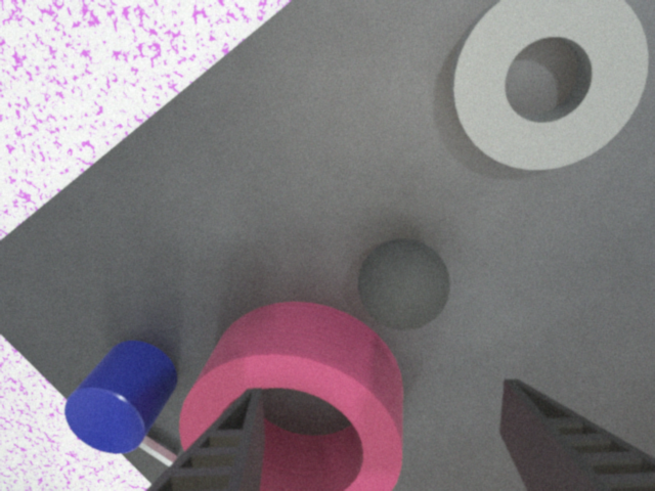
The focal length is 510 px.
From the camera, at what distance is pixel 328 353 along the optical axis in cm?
24.0

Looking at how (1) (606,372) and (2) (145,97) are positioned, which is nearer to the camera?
(2) (145,97)

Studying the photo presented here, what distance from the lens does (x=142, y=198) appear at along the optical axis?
0.265 m

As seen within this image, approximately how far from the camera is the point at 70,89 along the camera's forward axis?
0.817 feet

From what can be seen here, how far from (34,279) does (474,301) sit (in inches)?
9.75

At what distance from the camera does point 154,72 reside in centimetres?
24.0

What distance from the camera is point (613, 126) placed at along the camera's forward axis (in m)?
0.201

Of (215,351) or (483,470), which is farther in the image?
(483,470)

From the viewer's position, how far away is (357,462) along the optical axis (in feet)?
0.878

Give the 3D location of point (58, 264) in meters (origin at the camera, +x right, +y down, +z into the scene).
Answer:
(-0.152, 0.011, 0.289)

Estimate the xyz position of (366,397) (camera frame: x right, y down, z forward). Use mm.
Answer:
(18, 70, 236)

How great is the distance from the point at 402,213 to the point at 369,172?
0.026 metres

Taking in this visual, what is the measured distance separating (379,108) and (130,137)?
123 mm

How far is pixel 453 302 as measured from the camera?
0.263m

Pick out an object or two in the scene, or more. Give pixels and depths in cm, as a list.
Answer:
- ball (403,284): 21.8 cm
- cylinder (121,397): 26.4 cm

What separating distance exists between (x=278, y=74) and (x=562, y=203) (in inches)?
5.60

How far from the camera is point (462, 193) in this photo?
0.240 metres

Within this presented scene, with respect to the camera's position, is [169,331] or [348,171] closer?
[348,171]
